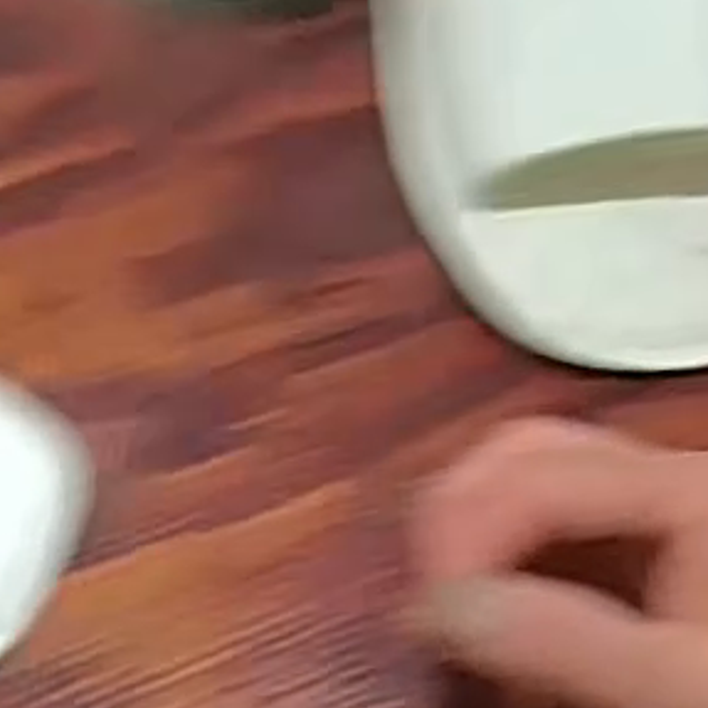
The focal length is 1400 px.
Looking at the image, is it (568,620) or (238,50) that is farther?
(238,50)

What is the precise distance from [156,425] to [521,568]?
13.7 centimetres

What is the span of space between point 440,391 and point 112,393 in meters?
0.09

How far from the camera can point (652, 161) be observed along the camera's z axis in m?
0.41

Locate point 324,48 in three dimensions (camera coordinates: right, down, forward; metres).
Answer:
(-0.010, -0.102, 0.465)

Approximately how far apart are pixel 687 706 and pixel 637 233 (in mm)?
163

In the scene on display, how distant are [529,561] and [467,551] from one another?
0.01 metres

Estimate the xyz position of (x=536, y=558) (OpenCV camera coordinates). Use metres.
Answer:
(0.039, 0.044, 0.298)

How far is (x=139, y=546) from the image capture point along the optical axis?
1.256 ft

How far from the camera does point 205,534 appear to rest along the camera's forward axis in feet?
1.26

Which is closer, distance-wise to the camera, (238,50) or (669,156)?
(669,156)

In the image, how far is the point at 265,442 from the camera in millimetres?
397

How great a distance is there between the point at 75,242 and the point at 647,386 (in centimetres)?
17.9

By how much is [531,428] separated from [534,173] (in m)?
0.12

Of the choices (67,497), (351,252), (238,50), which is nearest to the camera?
(67,497)

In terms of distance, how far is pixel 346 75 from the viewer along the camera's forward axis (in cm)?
45.7

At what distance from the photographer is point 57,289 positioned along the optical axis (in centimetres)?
42.5

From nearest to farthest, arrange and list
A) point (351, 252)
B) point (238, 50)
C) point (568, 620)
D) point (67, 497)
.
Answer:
point (568, 620)
point (67, 497)
point (351, 252)
point (238, 50)

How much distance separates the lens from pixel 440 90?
1.430 feet

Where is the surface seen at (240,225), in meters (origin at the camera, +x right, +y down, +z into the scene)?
(-0.035, -0.040, 0.436)

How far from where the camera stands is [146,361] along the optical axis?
1.342ft

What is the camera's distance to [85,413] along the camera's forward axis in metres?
0.40
